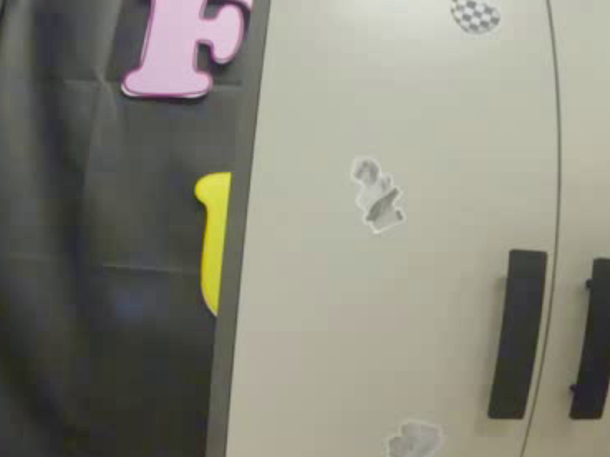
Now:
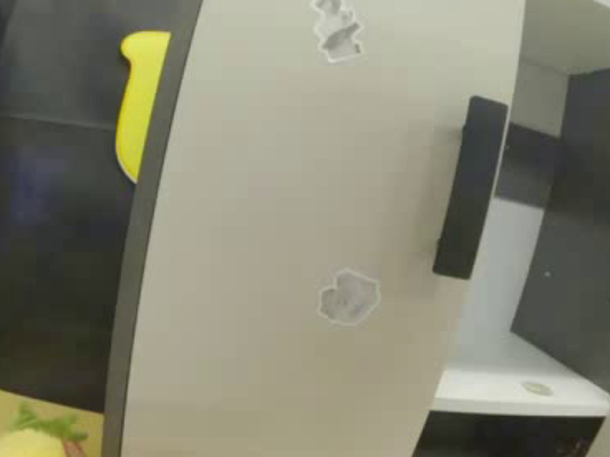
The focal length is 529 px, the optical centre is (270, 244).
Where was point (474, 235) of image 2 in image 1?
[523, 387]
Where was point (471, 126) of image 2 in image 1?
[513, 280]
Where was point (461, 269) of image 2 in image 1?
[515, 413]
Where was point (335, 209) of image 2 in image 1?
[401, 364]
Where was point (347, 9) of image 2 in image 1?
[384, 175]
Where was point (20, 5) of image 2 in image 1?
[94, 154]
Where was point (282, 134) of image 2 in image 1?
[345, 303]
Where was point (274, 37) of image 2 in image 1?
[325, 212]
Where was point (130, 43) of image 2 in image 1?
[202, 187]
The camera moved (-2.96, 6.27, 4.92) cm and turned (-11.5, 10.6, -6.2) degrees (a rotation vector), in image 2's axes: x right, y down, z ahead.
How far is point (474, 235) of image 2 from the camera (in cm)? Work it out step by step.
Same point in image 1: (523, 387)
Lens distortion: too large to triangulate
Depth by eye: about 37.3 cm
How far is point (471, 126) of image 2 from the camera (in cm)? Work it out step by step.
Same point in image 1: (513, 280)
Lens distortion: too large to triangulate
Depth by eye: about 35.8 cm
